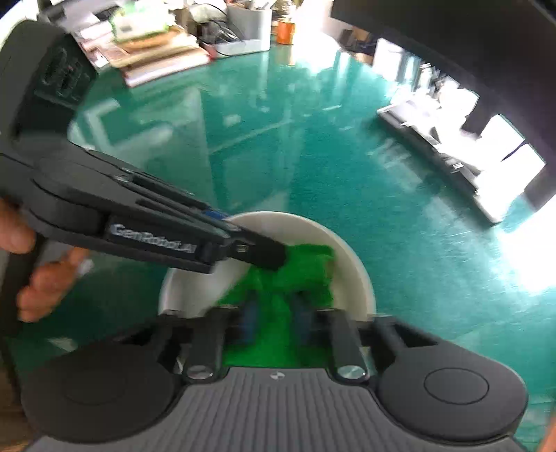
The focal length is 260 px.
Locate the bright green cloth and estimate the distance from the camera (meters).
(295, 278), 0.14 meters
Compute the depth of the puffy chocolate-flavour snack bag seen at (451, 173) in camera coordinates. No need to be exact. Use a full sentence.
I don't see the puffy chocolate-flavour snack bag anywhere in the frame.
What's the distance to the spot at pixel (61, 285) from the camera position? No need to be exact. Tell me briefly.
Depth: 0.10 meters.
Where in the image do you see a white bowl, and how far from the camera (in meters)?
(306, 229), 0.15 meters
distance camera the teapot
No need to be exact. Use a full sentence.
I can't answer that: there isn't a teapot in the photo.
